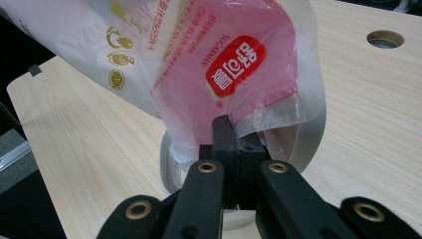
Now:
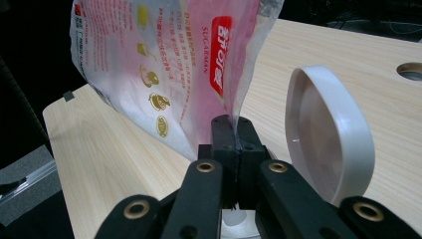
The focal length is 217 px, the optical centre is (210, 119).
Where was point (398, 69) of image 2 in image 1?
[368, 37]
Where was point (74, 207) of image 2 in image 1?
[52, 183]
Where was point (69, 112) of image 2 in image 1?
[37, 87]
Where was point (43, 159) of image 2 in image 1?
[16, 140]
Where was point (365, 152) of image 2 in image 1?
[318, 109]
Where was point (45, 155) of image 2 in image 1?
[17, 136]
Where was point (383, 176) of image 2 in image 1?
[347, 138]
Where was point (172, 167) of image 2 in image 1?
[149, 138]
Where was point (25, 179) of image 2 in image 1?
[0, 161]
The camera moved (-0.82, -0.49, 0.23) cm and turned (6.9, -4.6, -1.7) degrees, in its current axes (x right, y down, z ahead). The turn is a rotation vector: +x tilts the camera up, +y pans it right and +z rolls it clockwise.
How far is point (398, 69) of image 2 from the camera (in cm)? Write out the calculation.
Match in image 1: (368, 37)
Lens distortion: small
Without the rotation = (368, 37) rotated by (-6.9, 4.6, 1.7) degrees = (392, 67)
Shift in x = 392 - 398 = -6 px, too small to triangulate
Estimated depth ≈ 35.0 cm
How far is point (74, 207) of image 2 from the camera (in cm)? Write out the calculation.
Match in image 1: (52, 183)
Lens distortion: small
Without the rotation = (52, 183) rotated by (-6.9, 4.6, 1.7) degrees = (69, 204)
Shift in x = 69 - 74 = -5 px, too small to triangulate
Estimated depth ≈ 30.0 cm
